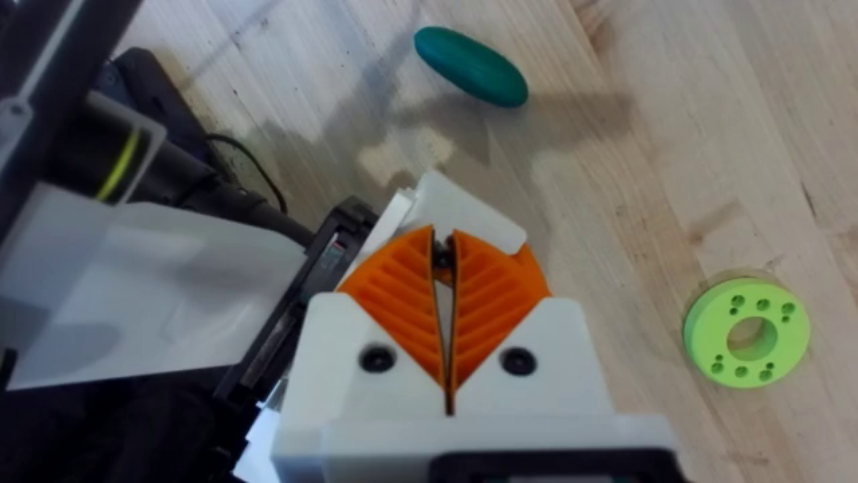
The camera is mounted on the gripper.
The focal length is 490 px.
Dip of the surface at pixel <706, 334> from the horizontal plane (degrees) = 3
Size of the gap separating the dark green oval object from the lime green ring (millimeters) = 205
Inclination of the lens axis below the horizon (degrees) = 75
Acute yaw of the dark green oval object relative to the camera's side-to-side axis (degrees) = 25
